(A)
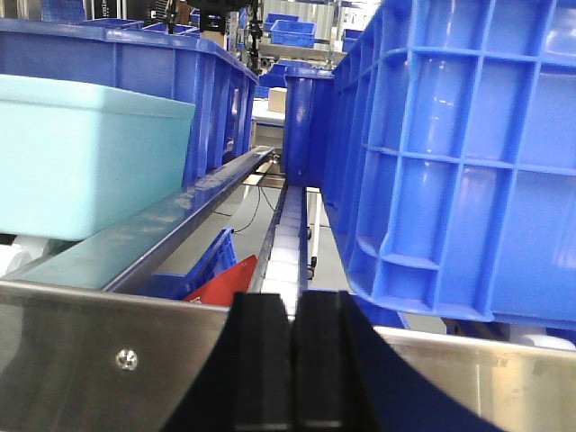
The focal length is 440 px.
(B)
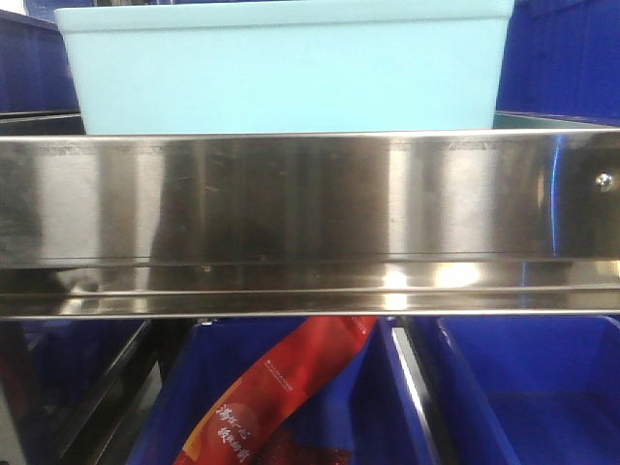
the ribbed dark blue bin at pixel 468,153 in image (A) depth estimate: 8.5 inches
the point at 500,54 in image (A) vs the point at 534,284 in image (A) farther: the point at 534,284 in image (A)
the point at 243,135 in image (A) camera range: 36.4 inches
